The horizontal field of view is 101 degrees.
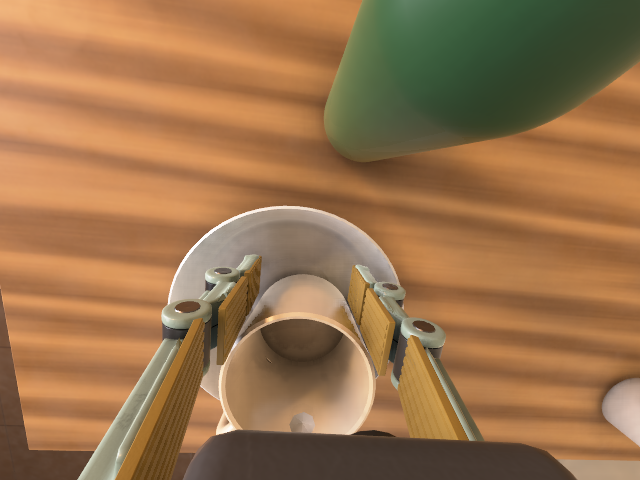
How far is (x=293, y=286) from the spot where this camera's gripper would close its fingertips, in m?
0.016

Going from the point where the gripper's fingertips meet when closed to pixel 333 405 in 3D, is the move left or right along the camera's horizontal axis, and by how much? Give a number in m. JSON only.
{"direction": "right", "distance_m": 0.021}

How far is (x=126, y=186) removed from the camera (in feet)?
0.772

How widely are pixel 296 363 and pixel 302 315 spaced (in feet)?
0.422

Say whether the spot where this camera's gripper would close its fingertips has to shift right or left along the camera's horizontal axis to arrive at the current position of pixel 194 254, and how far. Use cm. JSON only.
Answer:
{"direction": "left", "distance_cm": 8.3}

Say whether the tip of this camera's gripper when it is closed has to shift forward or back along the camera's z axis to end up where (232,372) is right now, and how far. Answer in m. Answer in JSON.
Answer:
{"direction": "back", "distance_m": 0.026}

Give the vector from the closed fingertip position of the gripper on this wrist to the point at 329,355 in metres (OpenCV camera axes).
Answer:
(0.020, 0.075, 0.058)

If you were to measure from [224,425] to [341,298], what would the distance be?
126 mm

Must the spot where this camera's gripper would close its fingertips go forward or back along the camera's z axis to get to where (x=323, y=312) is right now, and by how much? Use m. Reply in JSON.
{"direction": "back", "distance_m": 0.037}

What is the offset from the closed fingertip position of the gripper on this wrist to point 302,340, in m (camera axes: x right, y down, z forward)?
(-0.006, 0.061, 0.059)

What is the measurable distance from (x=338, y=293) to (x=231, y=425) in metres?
0.122

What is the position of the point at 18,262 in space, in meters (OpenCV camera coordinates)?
(-0.276, 0.021, 0.245)

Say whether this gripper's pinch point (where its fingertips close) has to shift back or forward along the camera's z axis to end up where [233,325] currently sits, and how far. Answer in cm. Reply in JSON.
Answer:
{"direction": "back", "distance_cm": 5.6}

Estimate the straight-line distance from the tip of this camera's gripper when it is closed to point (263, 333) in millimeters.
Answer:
90

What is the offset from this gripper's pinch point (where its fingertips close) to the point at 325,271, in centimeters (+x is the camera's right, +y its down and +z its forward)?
(1.6, -0.7, 5.7)

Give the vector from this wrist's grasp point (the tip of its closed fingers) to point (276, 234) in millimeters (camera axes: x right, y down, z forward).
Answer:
(-28, -42, 36)

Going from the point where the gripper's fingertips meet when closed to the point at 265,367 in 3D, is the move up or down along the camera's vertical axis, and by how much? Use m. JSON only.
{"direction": "down", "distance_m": 0.073}

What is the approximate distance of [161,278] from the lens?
0.844ft

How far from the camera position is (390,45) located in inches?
2.72

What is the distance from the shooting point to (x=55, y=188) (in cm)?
23.2
